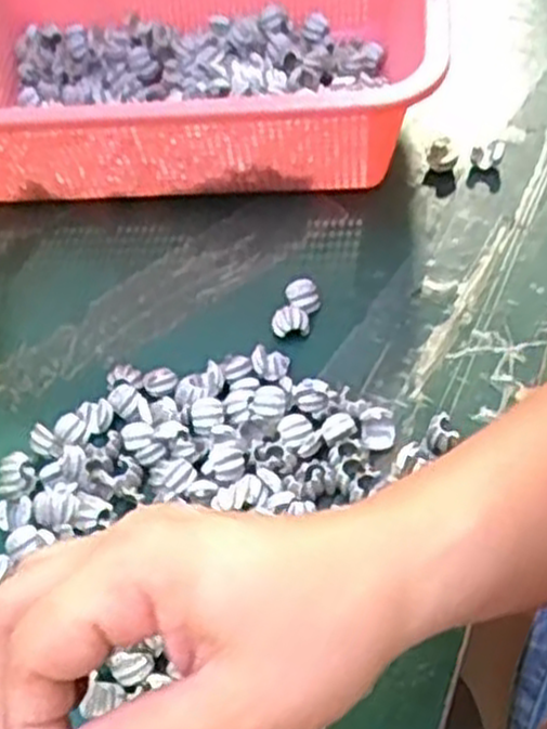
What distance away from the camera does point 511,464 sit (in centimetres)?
24.7

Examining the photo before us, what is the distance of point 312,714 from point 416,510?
6.4 centimetres

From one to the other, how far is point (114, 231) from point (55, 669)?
29.6cm

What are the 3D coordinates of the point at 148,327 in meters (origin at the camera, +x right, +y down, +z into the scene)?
(-0.060, -0.017, 0.417)

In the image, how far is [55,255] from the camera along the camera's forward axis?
451 mm

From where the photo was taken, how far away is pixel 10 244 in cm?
46.0

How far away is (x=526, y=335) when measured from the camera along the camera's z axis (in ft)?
1.296

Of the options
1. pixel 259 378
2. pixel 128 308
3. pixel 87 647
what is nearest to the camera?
pixel 87 647

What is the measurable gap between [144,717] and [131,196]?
326 mm

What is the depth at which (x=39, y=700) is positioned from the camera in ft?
0.650

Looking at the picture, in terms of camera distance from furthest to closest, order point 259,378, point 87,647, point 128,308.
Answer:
point 128,308, point 259,378, point 87,647

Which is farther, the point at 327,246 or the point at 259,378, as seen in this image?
the point at 327,246

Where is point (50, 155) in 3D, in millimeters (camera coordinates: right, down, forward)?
(-118, -108, 468)

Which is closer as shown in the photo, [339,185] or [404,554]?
[404,554]

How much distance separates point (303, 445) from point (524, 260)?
0.153 meters

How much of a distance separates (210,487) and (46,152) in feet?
0.738

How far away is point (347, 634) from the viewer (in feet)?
0.644

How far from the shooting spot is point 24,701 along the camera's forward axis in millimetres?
197

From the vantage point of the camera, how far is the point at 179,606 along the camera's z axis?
194 mm

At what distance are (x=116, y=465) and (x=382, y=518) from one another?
160mm

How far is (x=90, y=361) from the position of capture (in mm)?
407

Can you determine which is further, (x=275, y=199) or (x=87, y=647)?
(x=275, y=199)

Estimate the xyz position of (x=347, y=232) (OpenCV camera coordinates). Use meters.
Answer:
(0.037, -0.065, 0.444)
